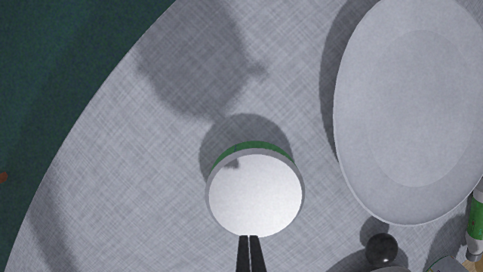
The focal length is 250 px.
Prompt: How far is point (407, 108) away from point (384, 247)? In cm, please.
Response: 14.5

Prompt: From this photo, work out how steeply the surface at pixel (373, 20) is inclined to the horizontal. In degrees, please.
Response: 30

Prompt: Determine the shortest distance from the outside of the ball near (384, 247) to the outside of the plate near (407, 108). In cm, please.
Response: 1.5

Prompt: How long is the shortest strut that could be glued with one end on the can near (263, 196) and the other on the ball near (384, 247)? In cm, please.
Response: 10.3

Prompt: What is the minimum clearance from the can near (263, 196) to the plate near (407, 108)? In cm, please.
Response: 3.5

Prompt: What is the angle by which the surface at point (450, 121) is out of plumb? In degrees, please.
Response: 90

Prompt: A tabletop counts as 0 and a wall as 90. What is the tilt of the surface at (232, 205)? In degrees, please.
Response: 0

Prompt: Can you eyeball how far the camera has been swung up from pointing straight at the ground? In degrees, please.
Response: 12

